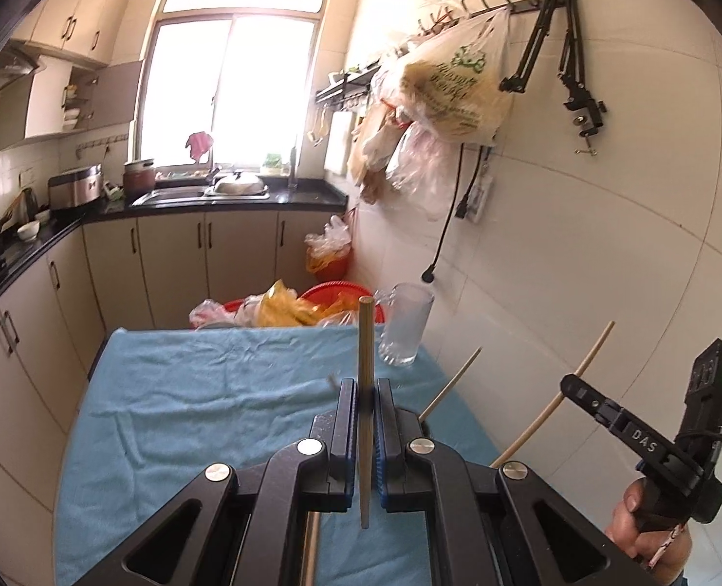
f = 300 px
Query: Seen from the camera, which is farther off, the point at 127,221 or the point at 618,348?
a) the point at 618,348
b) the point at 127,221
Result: b
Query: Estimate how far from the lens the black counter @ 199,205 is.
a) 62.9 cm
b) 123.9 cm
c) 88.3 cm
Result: b
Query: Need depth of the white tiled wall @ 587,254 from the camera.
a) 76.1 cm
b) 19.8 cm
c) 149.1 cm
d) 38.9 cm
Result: d
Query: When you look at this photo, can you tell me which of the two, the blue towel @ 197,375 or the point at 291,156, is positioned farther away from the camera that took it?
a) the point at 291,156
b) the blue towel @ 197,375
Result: a
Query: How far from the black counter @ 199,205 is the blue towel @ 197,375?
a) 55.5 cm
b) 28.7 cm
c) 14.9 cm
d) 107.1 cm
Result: d
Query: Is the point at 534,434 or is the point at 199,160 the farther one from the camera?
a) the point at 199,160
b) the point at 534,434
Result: a
